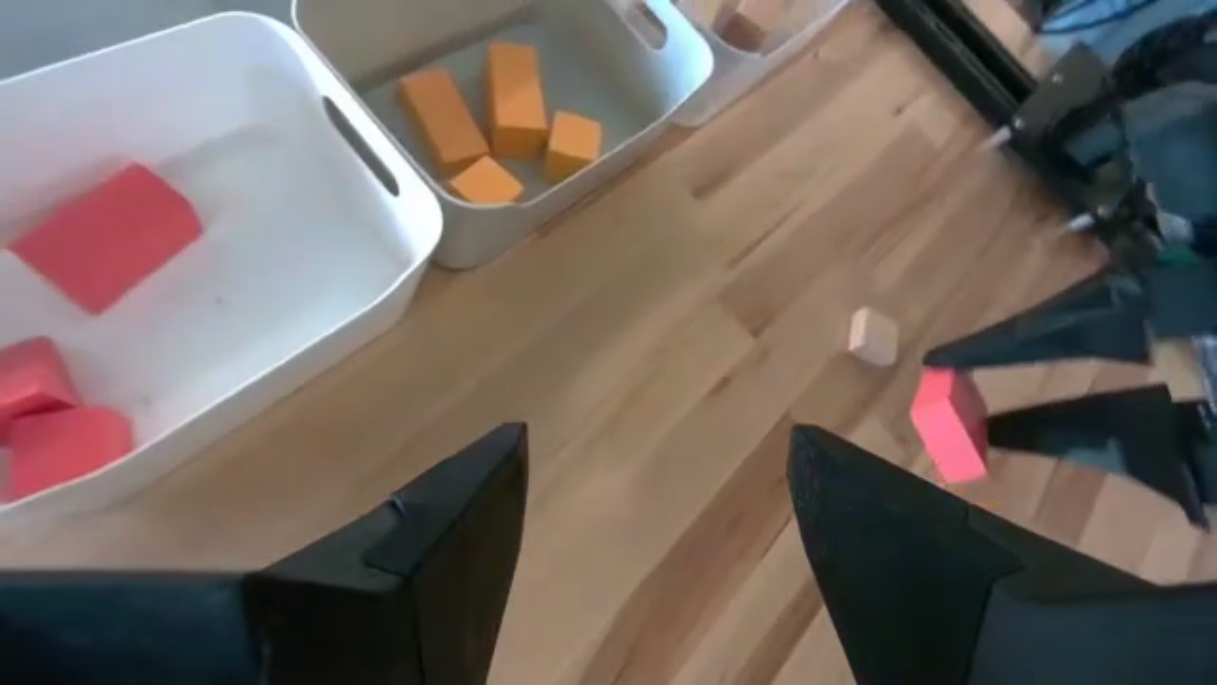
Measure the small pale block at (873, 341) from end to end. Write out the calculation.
Real size ≈ 3.7 cm
Edges: (871, 363), (876, 310)
Apparent size = sqrt((876 - 871)^2 + (363 - 310)^2) = 53 px
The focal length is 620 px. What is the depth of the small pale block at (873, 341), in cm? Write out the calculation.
Depth = focal length * real size / apparent size = 620 * 3.7 / 53 = 43.3 cm
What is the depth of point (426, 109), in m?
0.350
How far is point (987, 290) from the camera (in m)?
0.484
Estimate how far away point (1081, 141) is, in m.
0.530
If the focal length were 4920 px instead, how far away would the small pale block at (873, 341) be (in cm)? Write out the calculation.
Depth = focal length * real size / apparent size = 4920 * 3.7 / 53 = 343.5 cm
